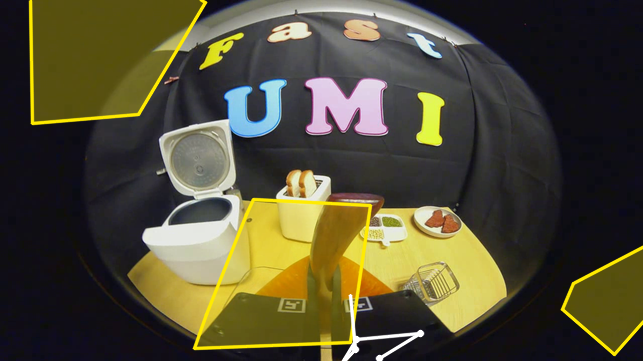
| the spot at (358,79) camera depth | 53.8 centimeters |
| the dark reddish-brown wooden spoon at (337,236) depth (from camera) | 8.1 centimeters |
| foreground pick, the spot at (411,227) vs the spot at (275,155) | the spot at (411,227) |
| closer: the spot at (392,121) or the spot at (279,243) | the spot at (279,243) |
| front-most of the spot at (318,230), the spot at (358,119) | the spot at (318,230) |
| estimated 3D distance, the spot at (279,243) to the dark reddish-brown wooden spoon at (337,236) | 41.8 centimeters |
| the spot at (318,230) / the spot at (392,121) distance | 67.5 centimeters |
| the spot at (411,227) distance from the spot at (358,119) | 51.6 centimeters |
